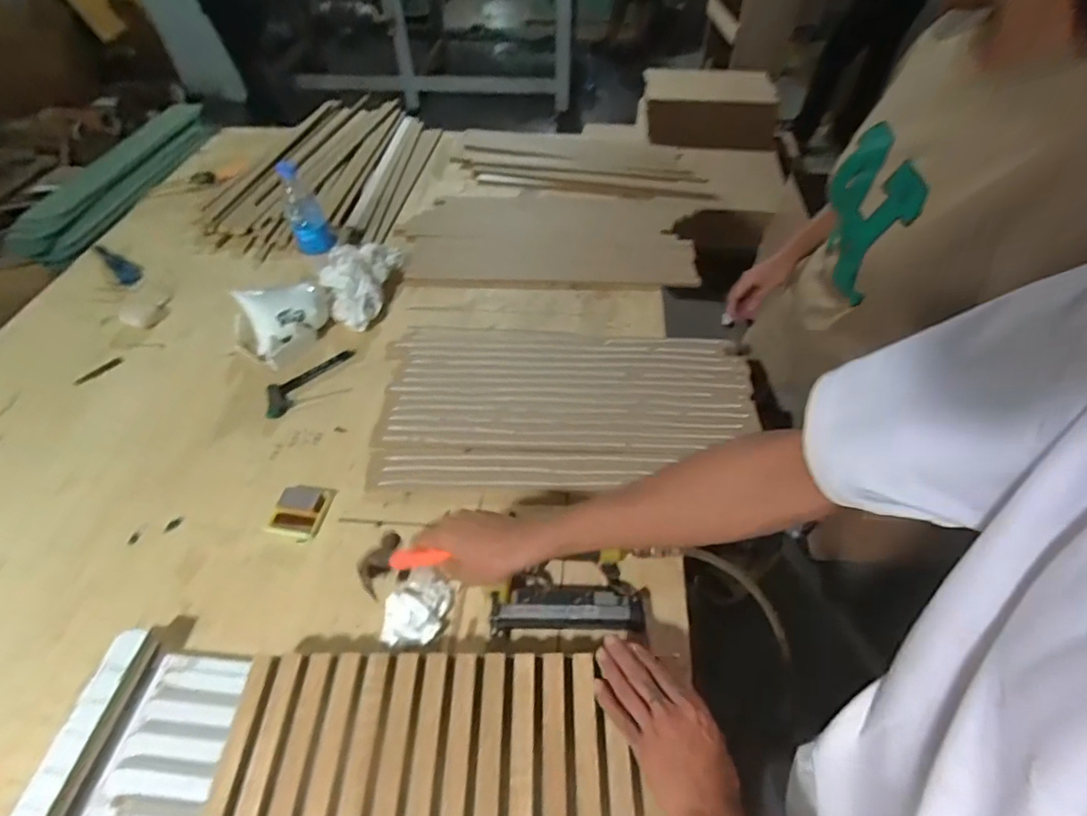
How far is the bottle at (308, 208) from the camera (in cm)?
99.1
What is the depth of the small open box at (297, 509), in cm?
71.3
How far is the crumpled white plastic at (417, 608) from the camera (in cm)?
61.5
